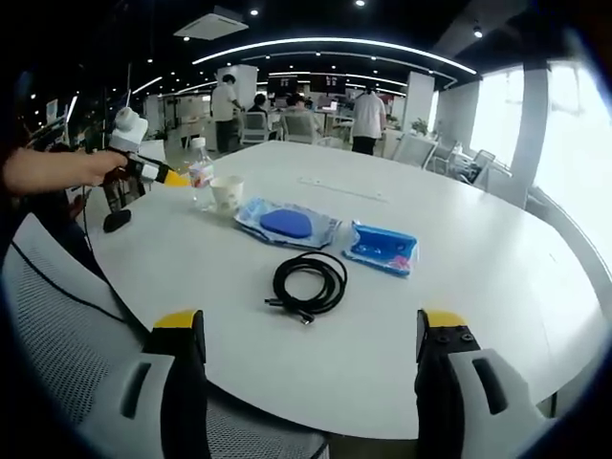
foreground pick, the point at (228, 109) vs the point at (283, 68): The point at (228, 109)
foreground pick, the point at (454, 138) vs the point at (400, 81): The point at (454, 138)
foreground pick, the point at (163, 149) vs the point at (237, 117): The point at (163, 149)
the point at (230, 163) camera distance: 0.78 m
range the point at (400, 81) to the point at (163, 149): 5.94 m
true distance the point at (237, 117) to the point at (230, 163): 2.92 m
